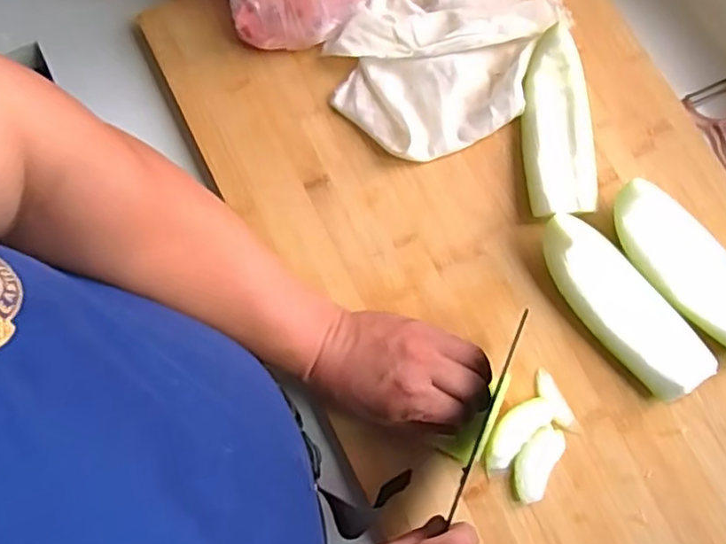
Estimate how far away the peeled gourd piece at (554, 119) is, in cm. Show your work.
Opposite edges: (560, 19), (580, 213)
Physical size ≈ 16.7 cm
Size in pixels = √((580 - 560)² + (213 - 19)²) = 195 px
Focal length ≈ 610 px
Distance from the camera = focal length · physical size / size in pixels = 610 · 16.7 / 195 = 52.2 cm
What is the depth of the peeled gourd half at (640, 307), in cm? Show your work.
Opposite edges: (545, 226), (696, 387)
Physical size ≈ 17.8 cm
Size in pixels = √((696 - 545)² + (387 - 226)²) = 221 px
Distance from the camera = focal length · physical size / size in pixels = 610 · 17.8 / 221 = 49.1 cm
